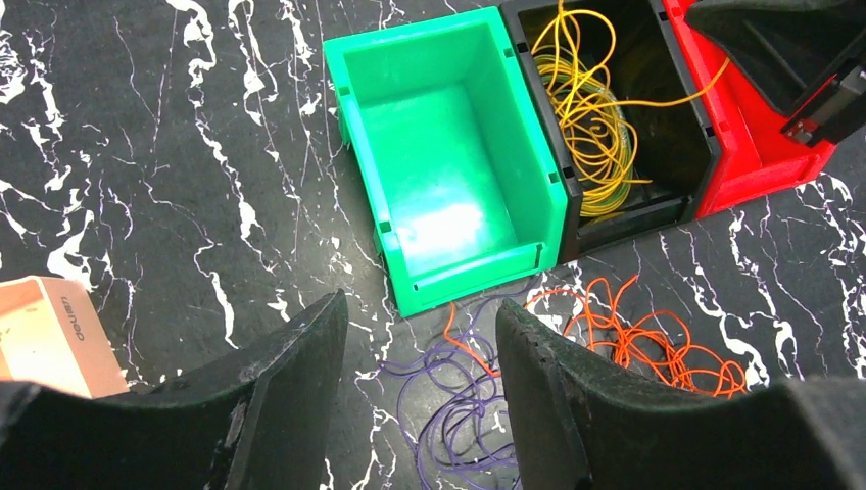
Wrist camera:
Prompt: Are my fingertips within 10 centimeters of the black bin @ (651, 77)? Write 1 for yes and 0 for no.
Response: 0

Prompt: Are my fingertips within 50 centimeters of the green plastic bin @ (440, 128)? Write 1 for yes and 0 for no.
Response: 1

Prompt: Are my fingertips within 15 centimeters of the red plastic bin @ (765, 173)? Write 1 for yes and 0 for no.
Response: 0

